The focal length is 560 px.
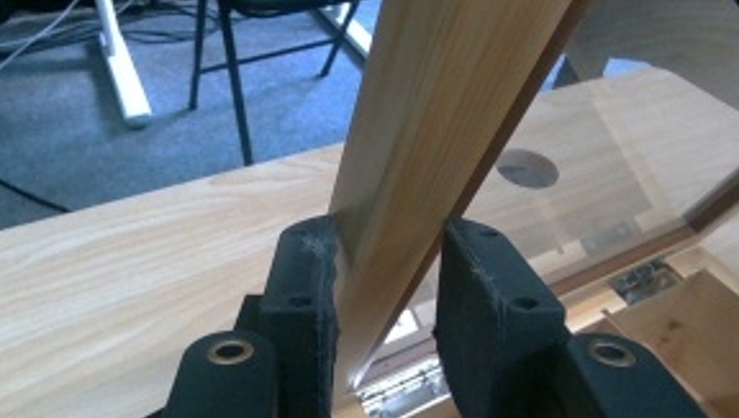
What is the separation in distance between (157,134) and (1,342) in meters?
1.20

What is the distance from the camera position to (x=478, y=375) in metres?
0.08

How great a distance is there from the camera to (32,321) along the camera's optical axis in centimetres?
30.3

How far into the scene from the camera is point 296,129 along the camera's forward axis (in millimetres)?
1482

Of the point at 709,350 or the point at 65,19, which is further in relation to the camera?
the point at 65,19

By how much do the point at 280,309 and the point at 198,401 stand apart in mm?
19

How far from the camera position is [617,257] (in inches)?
10.51

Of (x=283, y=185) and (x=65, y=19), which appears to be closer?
(x=283, y=185)

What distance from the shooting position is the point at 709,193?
25.9 cm

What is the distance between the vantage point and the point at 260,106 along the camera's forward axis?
154.4cm

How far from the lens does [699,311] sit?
0.947 ft

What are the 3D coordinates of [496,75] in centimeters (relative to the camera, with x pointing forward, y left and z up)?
(8.0, -1.7, 1.8)

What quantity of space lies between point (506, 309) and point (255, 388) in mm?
34

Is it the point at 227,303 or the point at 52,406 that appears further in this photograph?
the point at 227,303

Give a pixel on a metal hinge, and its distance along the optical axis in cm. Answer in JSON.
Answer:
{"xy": [404, 388], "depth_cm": 21.7}

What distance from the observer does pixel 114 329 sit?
305 mm

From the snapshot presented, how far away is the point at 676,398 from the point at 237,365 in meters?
0.05

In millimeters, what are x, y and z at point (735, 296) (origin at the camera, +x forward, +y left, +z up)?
(273, -174, -42)
